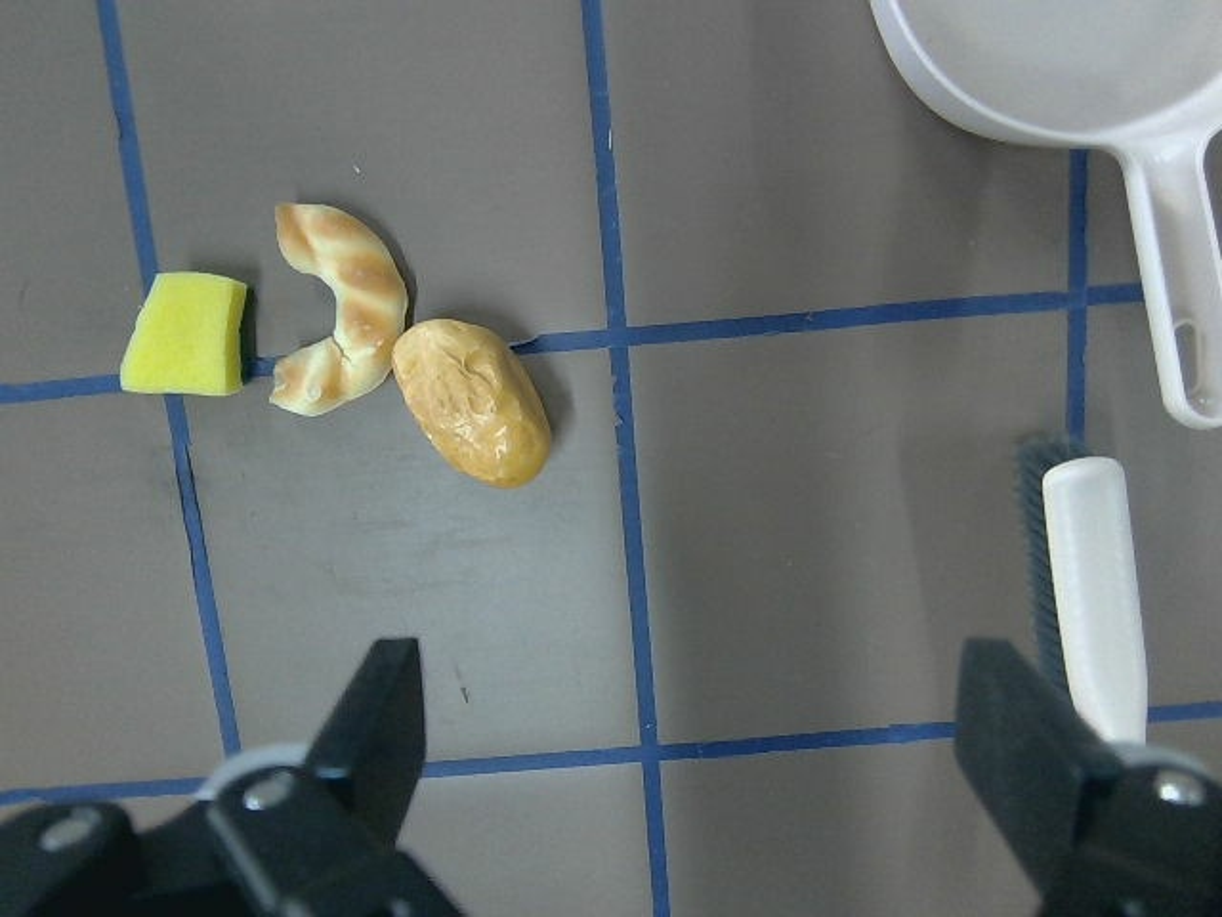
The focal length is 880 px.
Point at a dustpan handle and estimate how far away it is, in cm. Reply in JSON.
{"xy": [1165, 172], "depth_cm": 43.2}
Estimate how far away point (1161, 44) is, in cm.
45.2
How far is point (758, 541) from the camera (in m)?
0.476
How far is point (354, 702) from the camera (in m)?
0.121
